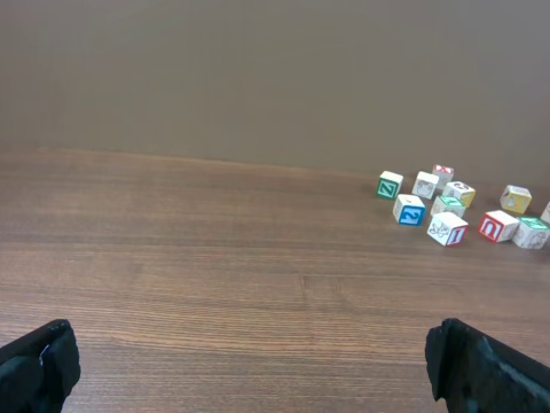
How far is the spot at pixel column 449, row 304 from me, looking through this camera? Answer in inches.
14.9 inches

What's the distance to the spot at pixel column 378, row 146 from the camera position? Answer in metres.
0.628 metres

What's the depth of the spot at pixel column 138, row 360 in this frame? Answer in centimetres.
27.8 centimetres

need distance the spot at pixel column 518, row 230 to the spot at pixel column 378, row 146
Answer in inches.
9.3 inches

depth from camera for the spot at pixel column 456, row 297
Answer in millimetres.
388 millimetres

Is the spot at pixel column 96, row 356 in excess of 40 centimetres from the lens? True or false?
false

